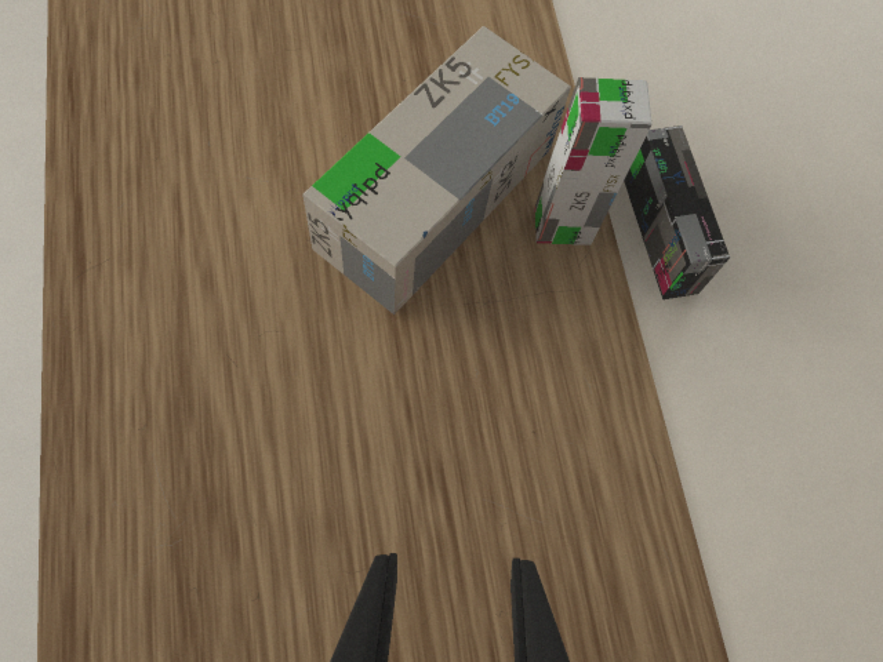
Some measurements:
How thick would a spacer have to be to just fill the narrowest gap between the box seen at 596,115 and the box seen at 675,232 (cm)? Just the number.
2.7
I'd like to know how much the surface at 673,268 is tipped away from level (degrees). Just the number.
90
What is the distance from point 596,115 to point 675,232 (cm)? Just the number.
9.9
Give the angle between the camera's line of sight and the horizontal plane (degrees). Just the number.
68
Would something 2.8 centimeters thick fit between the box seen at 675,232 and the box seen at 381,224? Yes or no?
Yes.
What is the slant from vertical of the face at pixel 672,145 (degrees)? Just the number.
90
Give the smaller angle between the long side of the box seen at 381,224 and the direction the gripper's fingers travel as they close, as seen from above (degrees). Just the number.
53
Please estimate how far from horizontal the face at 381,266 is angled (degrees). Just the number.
90
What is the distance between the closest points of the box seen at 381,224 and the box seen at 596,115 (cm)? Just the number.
1.7
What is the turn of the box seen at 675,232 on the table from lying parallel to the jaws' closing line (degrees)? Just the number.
76
